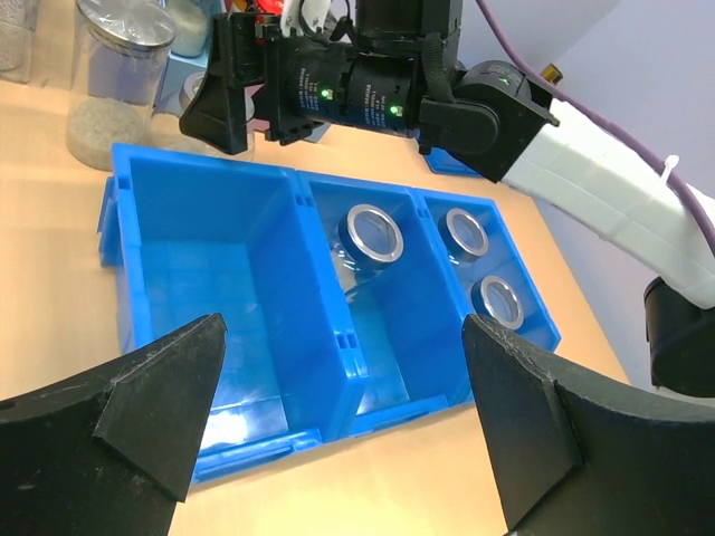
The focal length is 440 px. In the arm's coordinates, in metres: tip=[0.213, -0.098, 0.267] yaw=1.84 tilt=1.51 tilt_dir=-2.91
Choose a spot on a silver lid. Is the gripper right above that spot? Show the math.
Silver lid: at (135, 25)
Where the gripper would land: (173, 463)
Offset right in the image ≈ -0.124 m
Offset up in the image ≈ 0.269 m
Image right, in the arm's axes = (cos(yaw), sin(yaw)) = (cos(1.84), sin(1.84)) = (-0.266, 0.964)
Image up, in the arm's axes = (-sin(yaw), cos(yaw)) = (-0.964, -0.266)
Move = offset right × image right + offset up × image up = -0.124 × (-0.266, 0.964) + 0.269 × (-0.964, -0.266) = (-0.226, -0.191) m
New position = tip + move = (0.213, -0.098) + (-0.226, -0.191) = (-0.013, -0.289) m
Distance to move = √((-0.226)² + (-0.191)²) = 0.296 m
Lined up (within 0.02 m)? 0.296 ≥ 0.02, so no
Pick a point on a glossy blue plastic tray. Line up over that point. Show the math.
Glossy blue plastic tray: at (207, 235)
Where the gripper would land: (173, 463)
Offset right in the image ≈ -0.019 m, ignoring height (the point only appears right of the landing spot because of the viewpoint)
Offset up in the image ≈ 0.206 m
Image right, in the arm's axes = (cos(yaw), sin(yaw)) = (cos(1.84), sin(1.84)) = (-0.266, 0.964)
Image up, in the arm's axes = (-sin(yaw), cos(yaw)) = (-0.964, -0.266)
Move = offset right × image right + offset up × image up = -0.019 × (-0.266, 0.964) + 0.206 × (-0.964, -0.266) = (-0.194, -0.073) m
New position = tip + move = (0.213, -0.098) + (-0.194, -0.073) = (0.019, -0.171) m
Distance to move = √((-0.194)² + (-0.073)²) = 0.207 m
Lined up before the move (within 0.02 m)? 0.207 ≥ 0.02, so no
